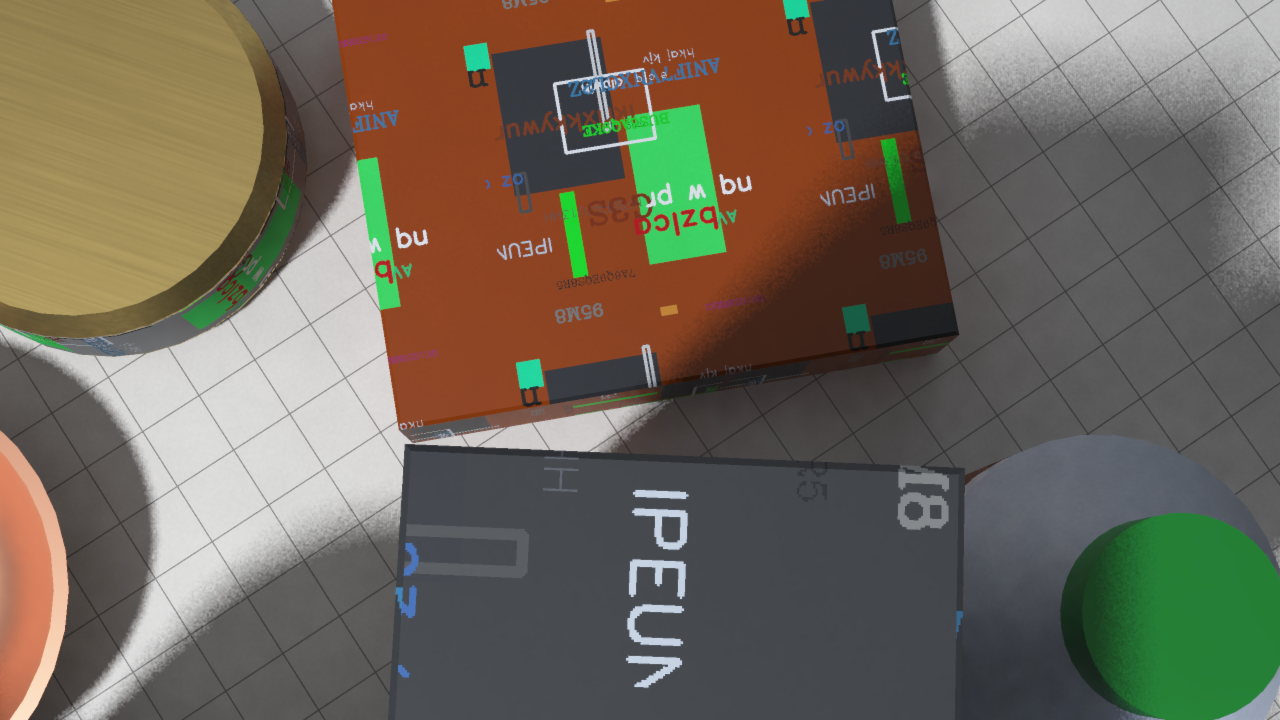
Give me the range from the camera to the bottle at (1114,589).
0.265 metres
How much farther away does the spot at pixel (854,256) sit than the spot at pixel (1276,689)?
0.082 metres
From the camera's point of view, how much farther is the spot at pixel (88,563) than the spot at pixel (577,650)?
0.217 metres
